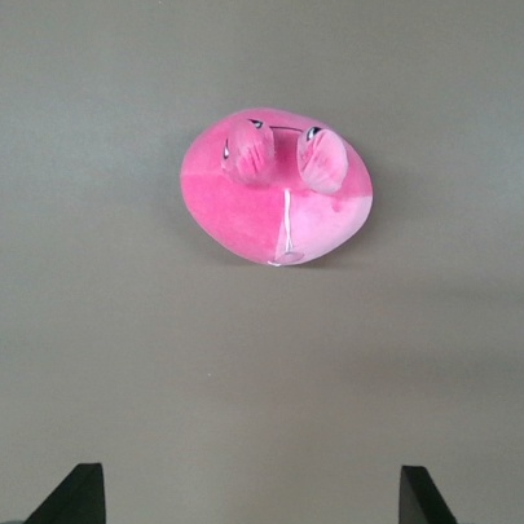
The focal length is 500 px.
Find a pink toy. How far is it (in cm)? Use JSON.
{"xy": [274, 186], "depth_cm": 42.9}
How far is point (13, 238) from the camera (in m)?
0.59
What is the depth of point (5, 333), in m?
0.61
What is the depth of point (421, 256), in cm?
58.1
